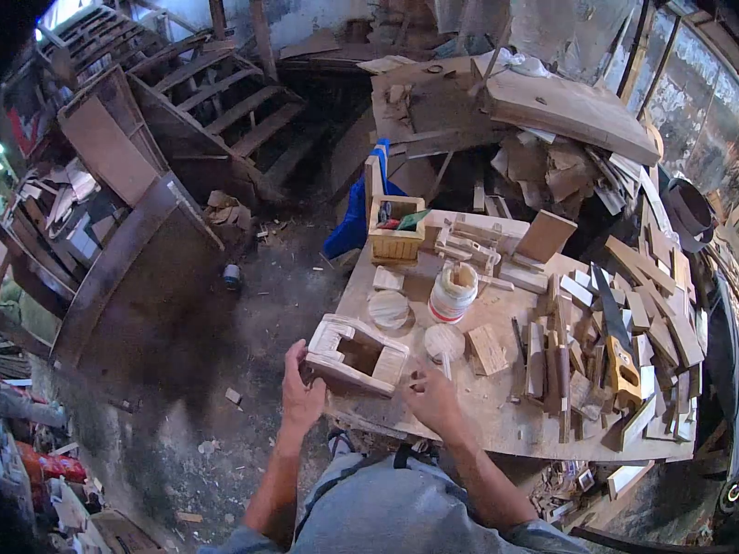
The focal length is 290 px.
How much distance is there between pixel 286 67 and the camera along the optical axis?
6.357 ft

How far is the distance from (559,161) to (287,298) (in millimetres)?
1518

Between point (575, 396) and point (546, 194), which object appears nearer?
point (575, 396)

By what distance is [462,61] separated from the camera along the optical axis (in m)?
1.378

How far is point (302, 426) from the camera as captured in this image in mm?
389

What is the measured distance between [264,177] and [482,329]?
5.913 feet

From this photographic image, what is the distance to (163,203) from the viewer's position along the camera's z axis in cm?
123.2

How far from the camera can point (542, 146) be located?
74.7cm

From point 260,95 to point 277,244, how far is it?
54.89 inches

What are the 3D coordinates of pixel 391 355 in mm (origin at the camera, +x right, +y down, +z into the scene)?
(37, 135, 478)

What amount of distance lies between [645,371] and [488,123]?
87.9cm

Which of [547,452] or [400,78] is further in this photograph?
[400,78]

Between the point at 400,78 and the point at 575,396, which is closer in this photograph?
the point at 575,396

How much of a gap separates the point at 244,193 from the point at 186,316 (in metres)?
0.870

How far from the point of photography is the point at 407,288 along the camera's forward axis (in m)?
0.614

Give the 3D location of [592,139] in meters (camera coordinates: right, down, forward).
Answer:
(0.719, -0.462, 0.632)

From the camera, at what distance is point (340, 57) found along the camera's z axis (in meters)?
1.912

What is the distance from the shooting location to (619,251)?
646 millimetres

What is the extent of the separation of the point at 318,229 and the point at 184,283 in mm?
969

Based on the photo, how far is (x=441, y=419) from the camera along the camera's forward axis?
1.229 feet

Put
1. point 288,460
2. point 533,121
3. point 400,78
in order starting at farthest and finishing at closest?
point 400,78 → point 533,121 → point 288,460

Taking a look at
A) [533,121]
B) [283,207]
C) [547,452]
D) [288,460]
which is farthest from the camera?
[283,207]

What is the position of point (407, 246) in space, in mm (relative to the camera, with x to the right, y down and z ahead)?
(77, -64, 582)
